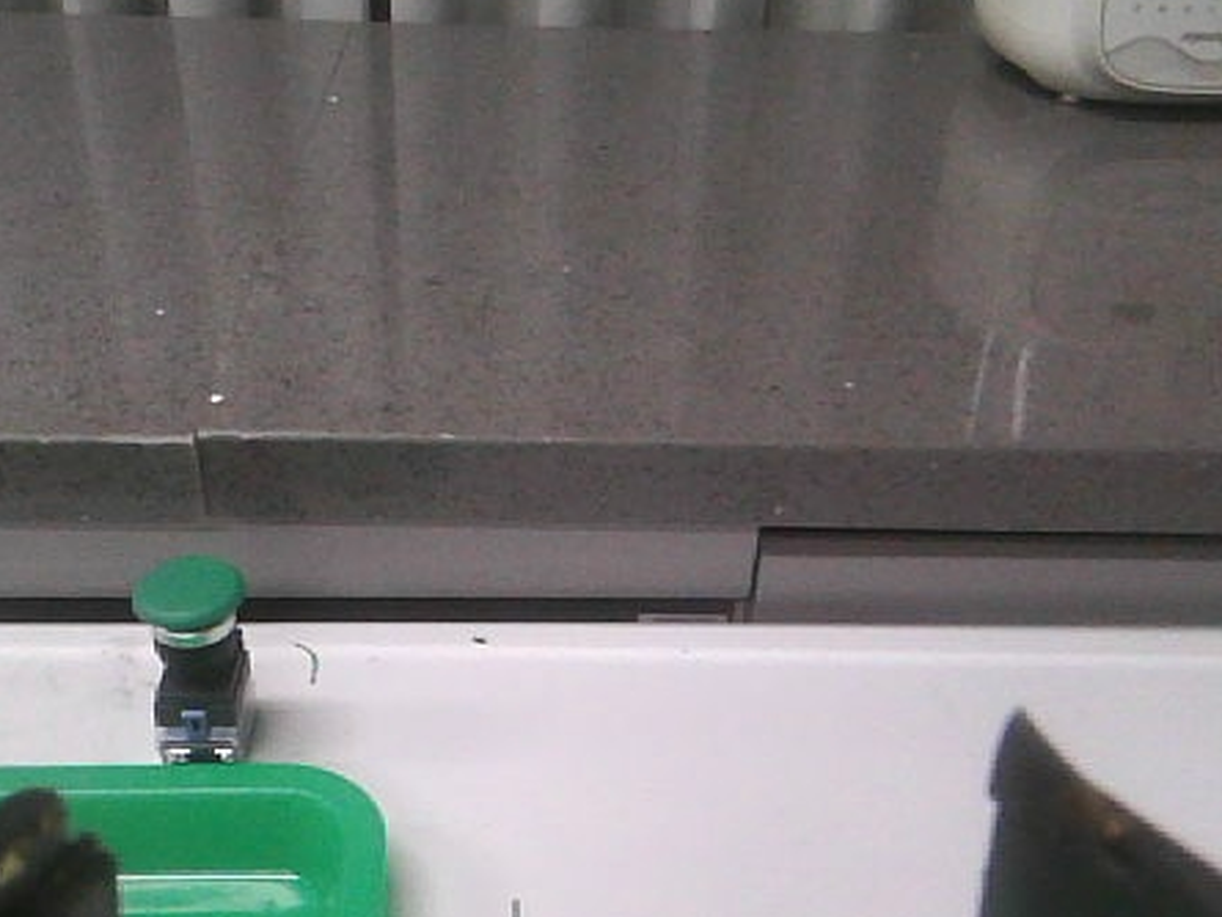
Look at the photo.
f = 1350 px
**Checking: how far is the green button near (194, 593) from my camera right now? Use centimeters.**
47.0 cm.

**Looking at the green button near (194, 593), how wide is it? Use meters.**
About 0.037 m across.

